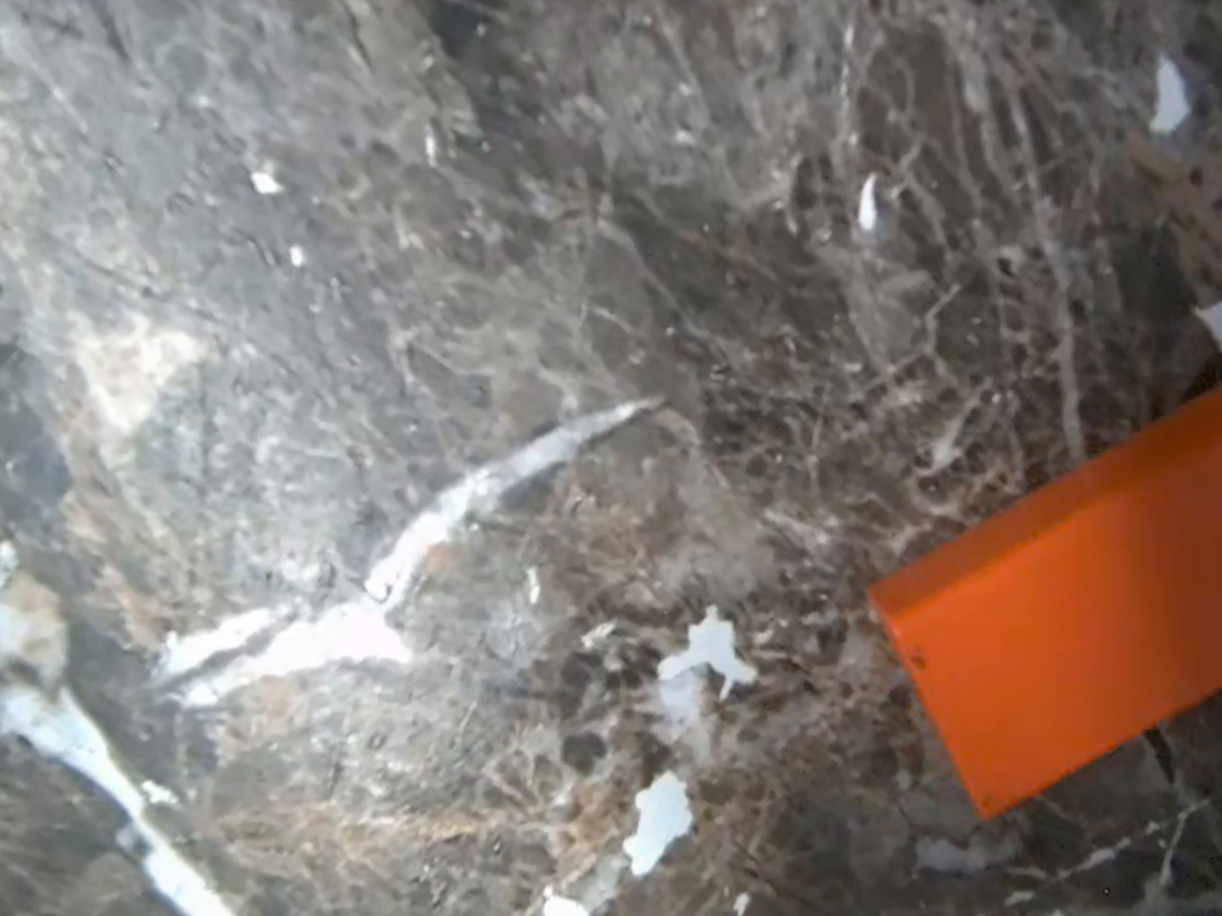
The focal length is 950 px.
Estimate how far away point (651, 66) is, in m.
0.11
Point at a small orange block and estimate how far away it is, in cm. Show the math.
Position in the image: (1200, 544)
Opposite edges: (1082, 467), (1211, 693)
Apparent size = √((1211 - 1082)² + (693 - 467)²) = 260 px
Actual size ≈ 3.1 cm
Depth = focal length × actual size / apparent size = 950 × 3.1 / 260 = 11.3 cm
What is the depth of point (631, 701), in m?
0.13
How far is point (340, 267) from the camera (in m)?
0.12
